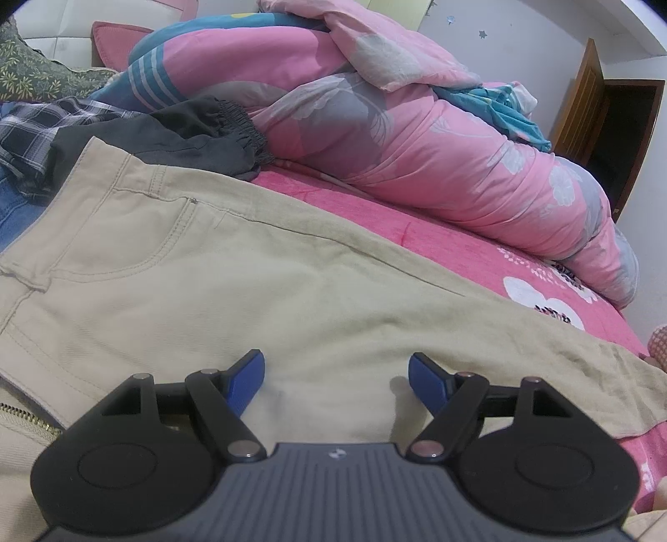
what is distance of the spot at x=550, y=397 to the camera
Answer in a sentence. The picture puts the spot at x=550, y=397 at a depth of 7.3cm.
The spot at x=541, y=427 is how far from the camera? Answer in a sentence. The camera sees the spot at x=541, y=427 at a depth of 6.0cm.
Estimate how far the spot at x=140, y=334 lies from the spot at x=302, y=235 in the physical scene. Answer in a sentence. The vector from the spot at x=302, y=235 to the spot at x=140, y=334 has a length of 13.8cm.
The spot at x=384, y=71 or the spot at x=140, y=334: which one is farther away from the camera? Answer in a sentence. When the spot at x=384, y=71 and the spot at x=140, y=334 are compared by camera distance, the farther is the spot at x=384, y=71.
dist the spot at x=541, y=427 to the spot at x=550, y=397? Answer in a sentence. distance from the spot at x=541, y=427 to the spot at x=550, y=397 is roughly 1.8cm
